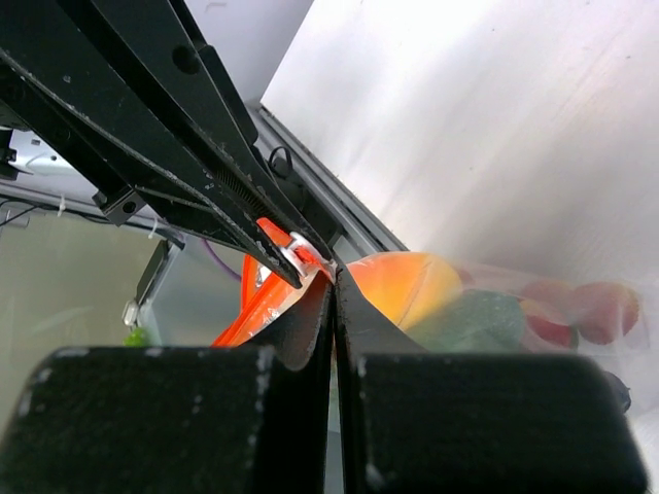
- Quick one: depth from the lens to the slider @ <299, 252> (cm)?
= 14.6
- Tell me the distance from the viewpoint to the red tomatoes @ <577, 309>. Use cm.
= 29.6
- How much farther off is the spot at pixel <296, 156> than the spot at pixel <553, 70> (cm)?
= 25.5
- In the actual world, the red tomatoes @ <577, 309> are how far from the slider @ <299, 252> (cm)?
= 25.5
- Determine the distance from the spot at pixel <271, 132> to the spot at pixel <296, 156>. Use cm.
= 10.2
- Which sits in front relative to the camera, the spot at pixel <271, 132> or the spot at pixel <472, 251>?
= spot at pixel <472, 251>
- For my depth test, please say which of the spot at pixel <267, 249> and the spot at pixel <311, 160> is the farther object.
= spot at pixel <311, 160>
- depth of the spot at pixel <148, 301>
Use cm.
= 81.7
